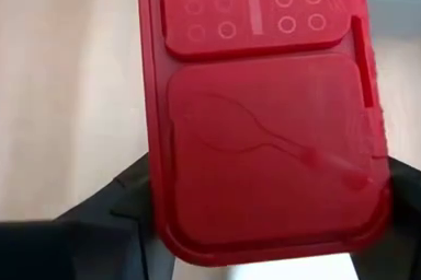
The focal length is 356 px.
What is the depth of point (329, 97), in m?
0.071
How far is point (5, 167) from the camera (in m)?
0.258
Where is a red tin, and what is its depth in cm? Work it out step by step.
Position in the image: (264, 97)
Edges: (146, 111), (376, 89)
Apparent size = √((376 − 146)² + (111 − 89)²) = 231 px
Physical size ≈ 4.7 cm
Distance from the camera = focal length × physical size ÷ apparent size = 356 × 4.7 ÷ 231 = 7.2 cm
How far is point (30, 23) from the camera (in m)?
0.284
